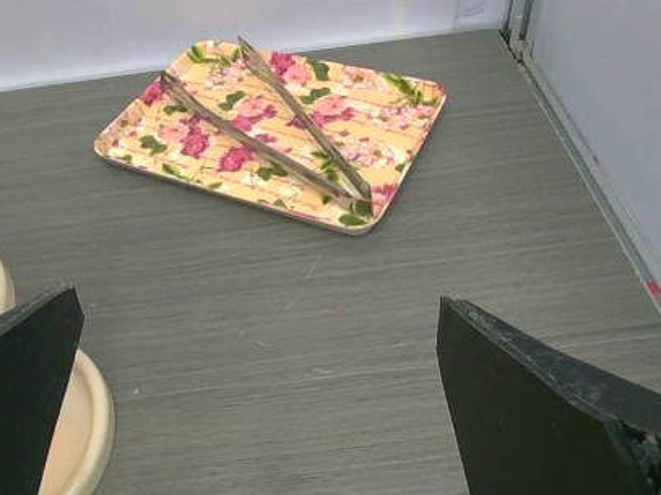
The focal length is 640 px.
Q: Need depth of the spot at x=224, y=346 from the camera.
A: Approx. 18.0in
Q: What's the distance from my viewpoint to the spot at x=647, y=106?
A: Approx. 21.1in
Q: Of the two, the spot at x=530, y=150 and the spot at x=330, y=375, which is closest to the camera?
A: The spot at x=330, y=375
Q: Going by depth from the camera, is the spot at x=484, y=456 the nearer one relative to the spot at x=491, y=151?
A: Yep
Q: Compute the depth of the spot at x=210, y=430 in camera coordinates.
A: Approx. 16.4in
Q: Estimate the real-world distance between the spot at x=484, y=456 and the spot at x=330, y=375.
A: Approx. 12.7in
